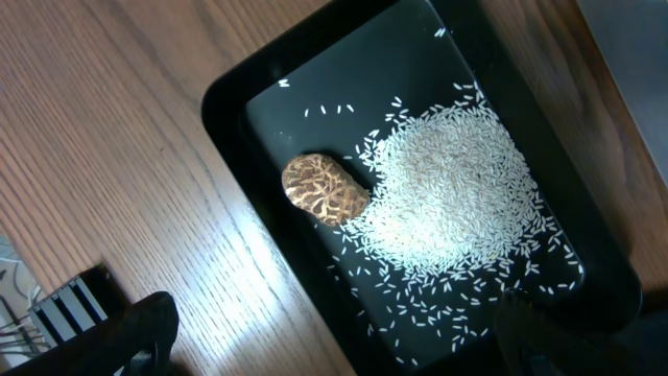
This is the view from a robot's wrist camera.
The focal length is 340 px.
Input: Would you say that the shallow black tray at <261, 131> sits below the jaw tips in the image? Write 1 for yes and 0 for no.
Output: 0.
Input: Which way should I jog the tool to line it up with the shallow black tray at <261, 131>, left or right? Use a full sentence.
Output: Measured against the claw, the shallow black tray at <261, 131> lies left.
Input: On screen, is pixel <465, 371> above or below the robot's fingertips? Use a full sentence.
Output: Pixel <465, 371> appears below the robot's fingertips in the shot.
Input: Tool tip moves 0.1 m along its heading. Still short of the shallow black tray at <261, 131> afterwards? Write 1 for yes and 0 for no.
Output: 1
